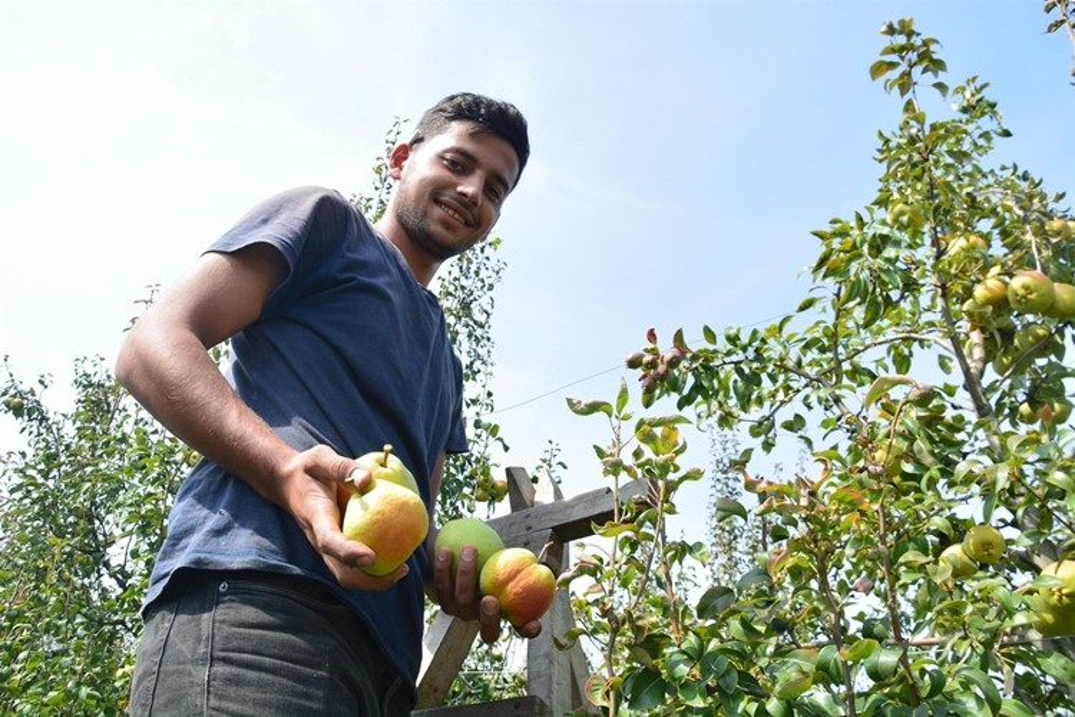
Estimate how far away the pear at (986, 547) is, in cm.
190.4
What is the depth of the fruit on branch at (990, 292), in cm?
251.6
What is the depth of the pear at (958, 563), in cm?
185.7
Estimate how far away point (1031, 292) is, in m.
2.443
